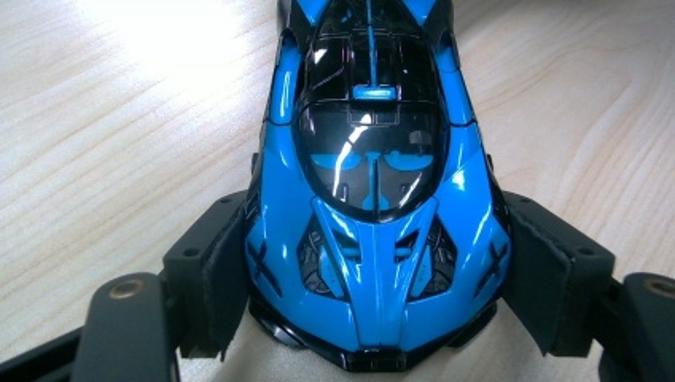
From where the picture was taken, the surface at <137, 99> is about 141 mm away.
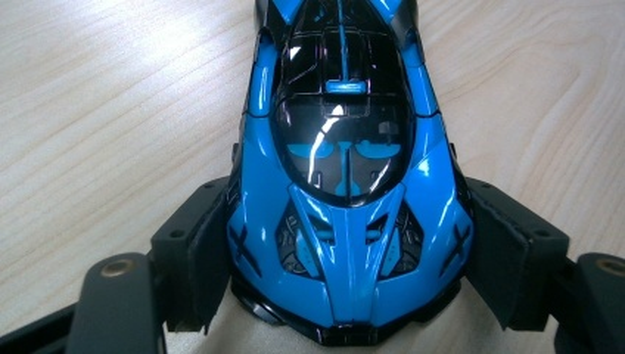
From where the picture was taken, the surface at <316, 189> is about 80 mm away.
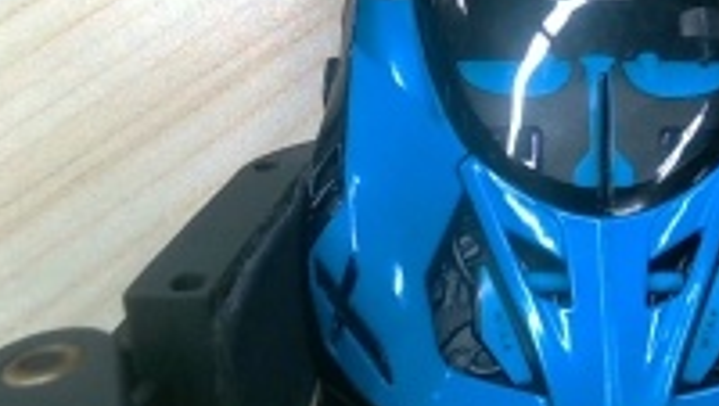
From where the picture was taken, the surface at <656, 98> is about 78 mm away.
